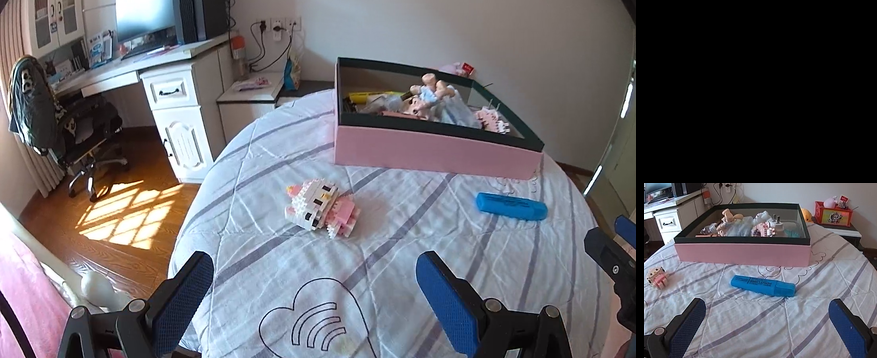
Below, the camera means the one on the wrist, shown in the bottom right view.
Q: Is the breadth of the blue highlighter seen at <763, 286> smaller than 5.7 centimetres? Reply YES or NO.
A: YES.
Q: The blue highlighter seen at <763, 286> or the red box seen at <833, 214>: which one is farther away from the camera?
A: The red box.
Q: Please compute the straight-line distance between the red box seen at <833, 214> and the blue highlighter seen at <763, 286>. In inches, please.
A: 47.0 inches.
